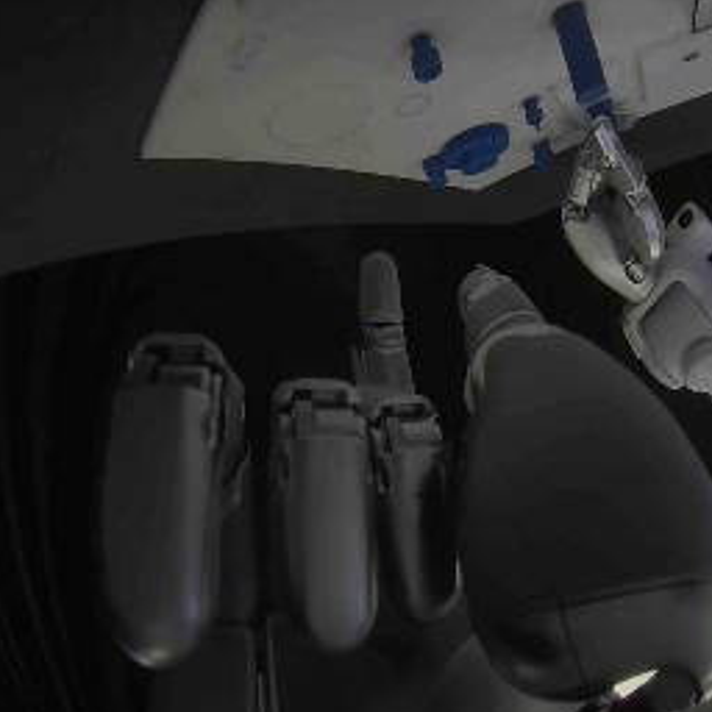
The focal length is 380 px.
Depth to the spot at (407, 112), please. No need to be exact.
It's about 23 cm away.

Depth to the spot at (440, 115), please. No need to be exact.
It's about 24 cm away.

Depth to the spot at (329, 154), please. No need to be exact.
It's about 26 cm away.

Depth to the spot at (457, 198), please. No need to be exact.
It's about 48 cm away.

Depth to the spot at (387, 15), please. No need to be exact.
It's about 13 cm away.

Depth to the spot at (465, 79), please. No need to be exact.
It's about 18 cm away.

